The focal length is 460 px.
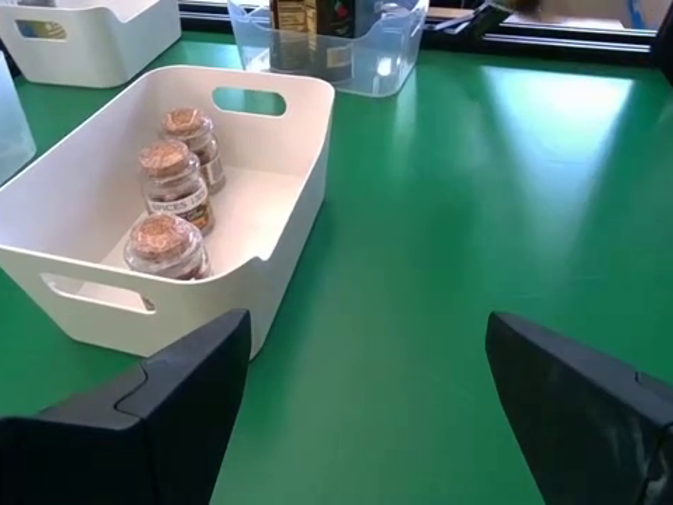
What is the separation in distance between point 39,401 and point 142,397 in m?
0.208

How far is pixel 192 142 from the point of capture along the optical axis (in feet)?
1.006

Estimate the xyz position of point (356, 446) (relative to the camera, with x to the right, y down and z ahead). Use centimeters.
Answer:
(0.9, 9.1, 21.1)

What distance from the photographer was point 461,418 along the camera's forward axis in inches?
8.74

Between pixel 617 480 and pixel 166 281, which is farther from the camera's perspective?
pixel 166 281

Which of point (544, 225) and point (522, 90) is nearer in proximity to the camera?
point (544, 225)

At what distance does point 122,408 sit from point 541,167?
0.384m

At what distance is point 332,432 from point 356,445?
0.013 m

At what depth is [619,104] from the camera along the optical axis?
45.7 centimetres

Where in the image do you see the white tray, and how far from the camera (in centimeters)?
(288,140), 33.7 centimeters

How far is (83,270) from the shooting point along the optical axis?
0.180 meters

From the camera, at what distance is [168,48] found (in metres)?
0.553

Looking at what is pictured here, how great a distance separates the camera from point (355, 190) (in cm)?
35.3

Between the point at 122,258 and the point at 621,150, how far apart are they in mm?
408

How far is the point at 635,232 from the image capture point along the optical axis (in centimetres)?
32.2

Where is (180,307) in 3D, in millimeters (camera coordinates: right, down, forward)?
(-66, 23, 188)

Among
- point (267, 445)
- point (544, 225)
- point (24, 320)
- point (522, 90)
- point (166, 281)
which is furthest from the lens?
point (522, 90)

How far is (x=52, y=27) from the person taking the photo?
435mm
